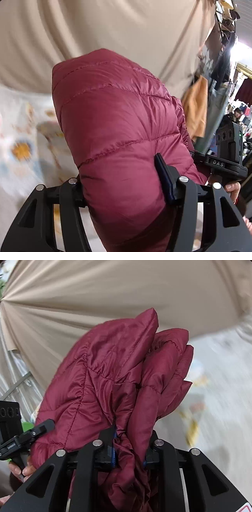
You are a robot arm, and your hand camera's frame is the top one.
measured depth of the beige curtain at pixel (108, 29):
0.330 meters
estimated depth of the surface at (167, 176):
0.090 meters
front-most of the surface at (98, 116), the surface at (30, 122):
The surface at (98, 116)
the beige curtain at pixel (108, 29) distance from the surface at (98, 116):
0.423 meters
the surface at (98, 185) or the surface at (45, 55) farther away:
The surface at (45, 55)
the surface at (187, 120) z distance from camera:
0.801 meters
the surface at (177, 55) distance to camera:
0.606 meters
